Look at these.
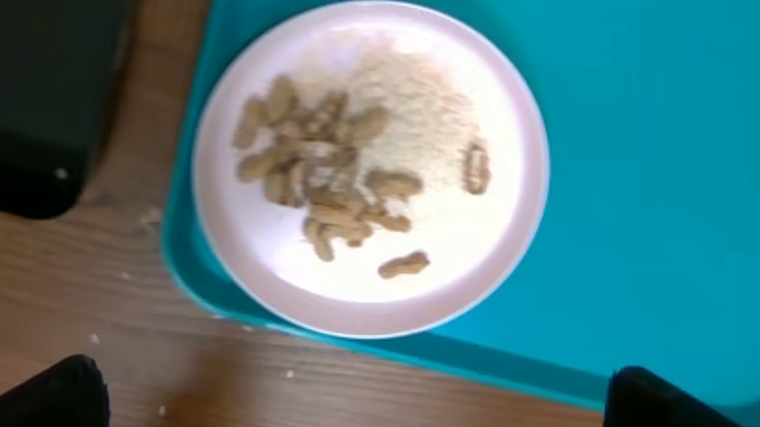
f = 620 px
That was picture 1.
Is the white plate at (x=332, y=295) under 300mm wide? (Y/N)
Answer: Y
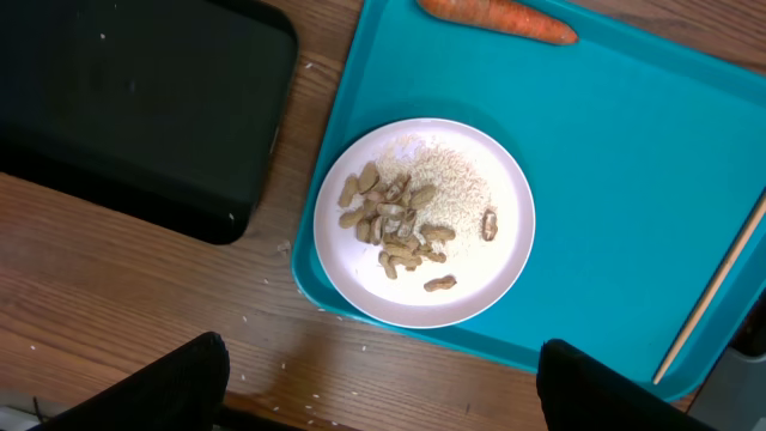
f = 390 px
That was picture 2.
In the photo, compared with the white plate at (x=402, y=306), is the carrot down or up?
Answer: up
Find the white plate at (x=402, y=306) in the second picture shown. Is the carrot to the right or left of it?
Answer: right
